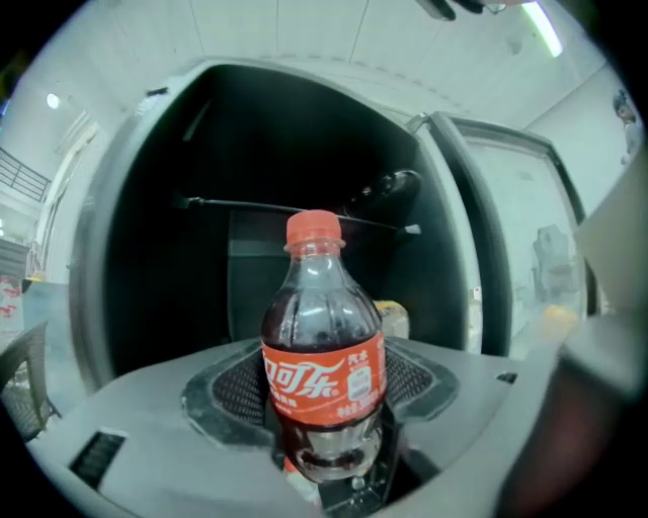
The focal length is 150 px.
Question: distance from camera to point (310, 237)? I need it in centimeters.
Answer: It's 7.0 centimeters away.

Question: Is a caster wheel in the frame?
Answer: no

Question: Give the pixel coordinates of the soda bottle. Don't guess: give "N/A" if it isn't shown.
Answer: (324, 344)

